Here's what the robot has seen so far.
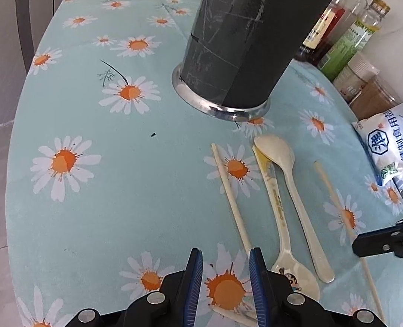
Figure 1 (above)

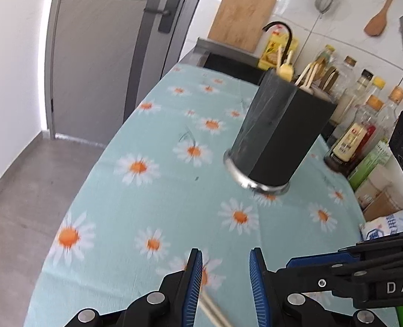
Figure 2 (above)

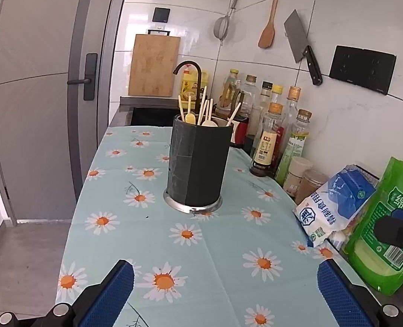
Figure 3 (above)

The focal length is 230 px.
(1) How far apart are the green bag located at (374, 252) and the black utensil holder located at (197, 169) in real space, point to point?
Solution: 34.4 cm
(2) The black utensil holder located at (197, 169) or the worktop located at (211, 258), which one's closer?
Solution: the worktop
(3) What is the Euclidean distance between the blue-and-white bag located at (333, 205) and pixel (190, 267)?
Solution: 29.6 cm
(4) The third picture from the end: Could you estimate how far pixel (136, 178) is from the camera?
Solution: 17.4 cm
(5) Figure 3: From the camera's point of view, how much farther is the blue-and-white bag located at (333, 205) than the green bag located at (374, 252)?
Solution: 10.4 cm
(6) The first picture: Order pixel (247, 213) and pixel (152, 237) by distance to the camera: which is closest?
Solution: pixel (152, 237)
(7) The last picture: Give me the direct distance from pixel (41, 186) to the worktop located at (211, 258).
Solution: 154.1 cm
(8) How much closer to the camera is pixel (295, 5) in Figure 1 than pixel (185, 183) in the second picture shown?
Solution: 16.9 cm
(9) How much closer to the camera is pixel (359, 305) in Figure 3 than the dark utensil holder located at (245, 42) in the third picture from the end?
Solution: 11.0 cm
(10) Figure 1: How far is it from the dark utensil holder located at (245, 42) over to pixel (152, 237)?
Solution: 16.6 cm
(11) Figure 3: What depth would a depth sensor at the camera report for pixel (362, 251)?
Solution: 31.4 cm
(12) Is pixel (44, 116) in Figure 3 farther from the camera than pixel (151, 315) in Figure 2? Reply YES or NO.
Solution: YES
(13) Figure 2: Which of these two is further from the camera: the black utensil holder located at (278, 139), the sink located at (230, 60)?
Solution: the sink
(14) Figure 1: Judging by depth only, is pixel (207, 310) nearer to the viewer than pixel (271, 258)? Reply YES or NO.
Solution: YES
